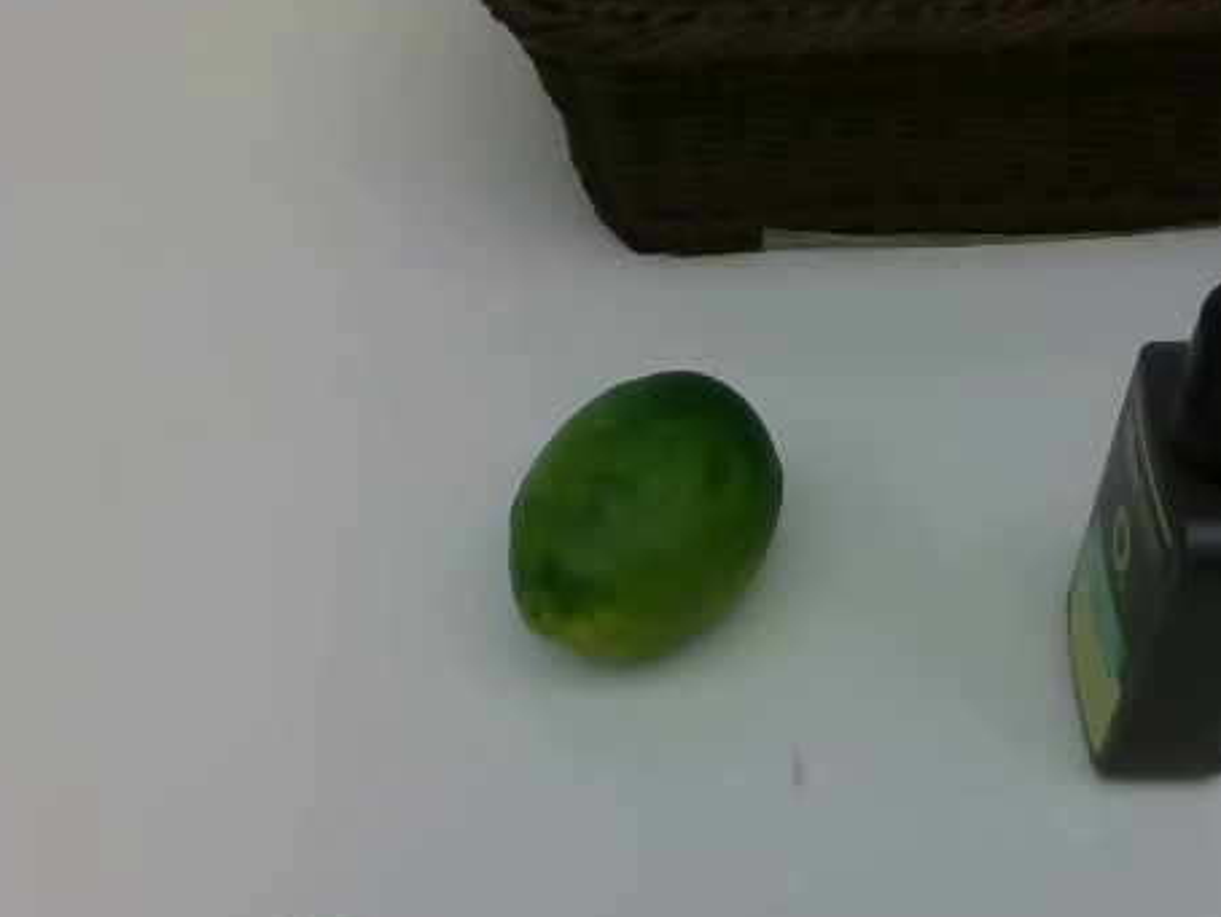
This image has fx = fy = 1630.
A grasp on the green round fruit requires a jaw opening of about 62 millimetres.
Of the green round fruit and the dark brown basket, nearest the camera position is the green round fruit.
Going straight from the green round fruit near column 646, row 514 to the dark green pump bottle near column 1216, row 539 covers 134 millimetres.
